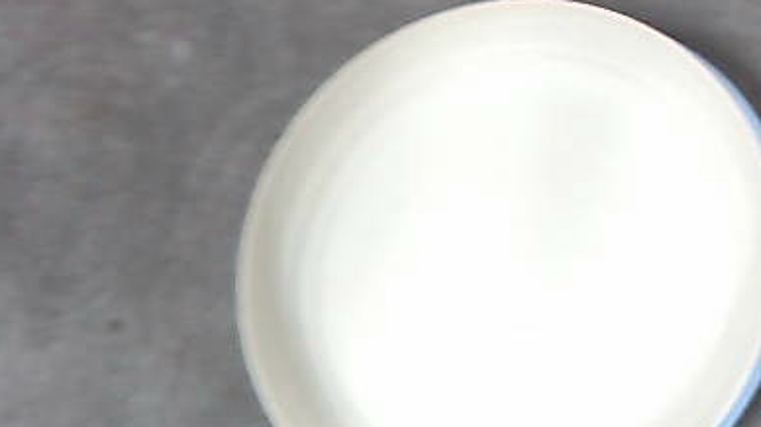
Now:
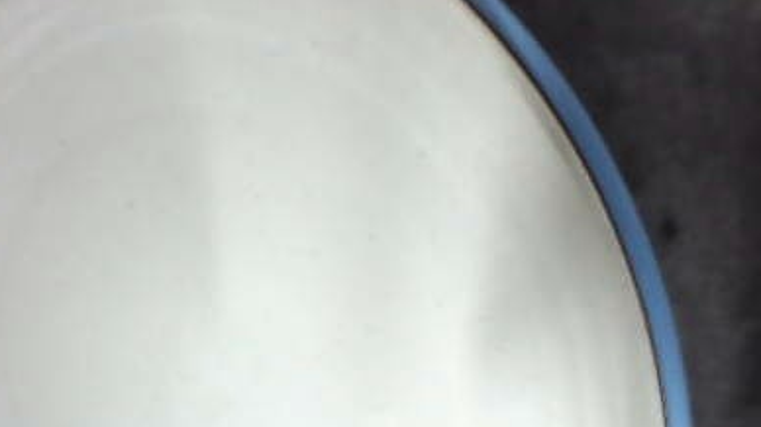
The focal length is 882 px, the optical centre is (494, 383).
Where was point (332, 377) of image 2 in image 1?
[573, 267]
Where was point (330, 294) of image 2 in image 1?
[580, 223]
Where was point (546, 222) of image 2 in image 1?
[711, 174]
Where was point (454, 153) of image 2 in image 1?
[664, 149]
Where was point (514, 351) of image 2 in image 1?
[683, 244]
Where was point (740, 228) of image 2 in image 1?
out of view
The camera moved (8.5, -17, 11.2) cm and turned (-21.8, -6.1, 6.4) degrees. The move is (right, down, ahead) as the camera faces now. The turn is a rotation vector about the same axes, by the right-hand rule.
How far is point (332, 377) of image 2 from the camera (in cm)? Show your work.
Same point in image 1: (573, 267)
Lens distortion: small
Without the rotation = (573, 267) rotated by (21.8, 6.1, -6.4) degrees = (651, -133)
Shift in y = -133 − 377 = -510 px
Pixels from centre = -133 − 383 = -516 px
Depth = (focal length × move down − pixels from centre × move ahead) ÷ shift = (882 × (-17) − (-516) × 11.2) ÷ (-510) = (-14994 − (-5779.2)) ÷ (-510) = -9214.8 ÷ (-510) = 18.1 cm
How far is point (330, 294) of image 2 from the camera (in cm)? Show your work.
Same point in image 1: (580, 223)
Lens distortion: small
Without the rotation = (580, 223) rotated by (21.8, 6.1, -6.4) degrees = (656, -193)
Shift in y = -193 − 294 = -487 px
Pixels from centre = -193 − 383 = -576 px
Depth = (focal length × move down − pixels from centre × move ahead) ÷ shift = (882 × (-17) − (-576) × 11.2) ÷ (-487) = (-14994 − (-6451.2)) ÷ (-487) = -8542.8 ÷ (-487) = 17.5 cm
